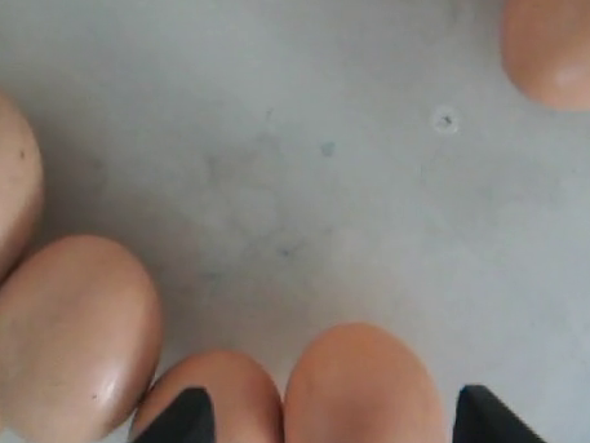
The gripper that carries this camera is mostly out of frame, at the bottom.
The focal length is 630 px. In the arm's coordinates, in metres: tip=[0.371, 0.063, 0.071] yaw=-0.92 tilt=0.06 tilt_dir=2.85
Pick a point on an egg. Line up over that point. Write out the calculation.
Egg: at (72, 341)
Going straight down, the gripper lands at: (346, 274)
Gap right in the image ≈ -0.064 m
Gap up in the image ≈ -0.002 m
Image right, in the arm's axes = (cos(yaw), sin(yaw)) = (cos(-0.92), sin(-0.92)) = (0.606, -0.796)
Image up, in the arm's axes = (-sin(yaw), cos(yaw)) = (0.796, 0.606)
Move = gap right × image right + gap up × image up = -0.064 × (0.606, -0.796) + (-0.002) × (0.796, 0.606) = (-0.040, 0.050) m
Target = tip + move = (0.371, 0.063) + (-0.040, 0.050) = (0.331, 0.113) m
Length of the move = √((-0.040)² + 0.050²) = 0.064 m
Lined up to begin with (within 0.02 m)? 0.064 ≥ 0.02, so no
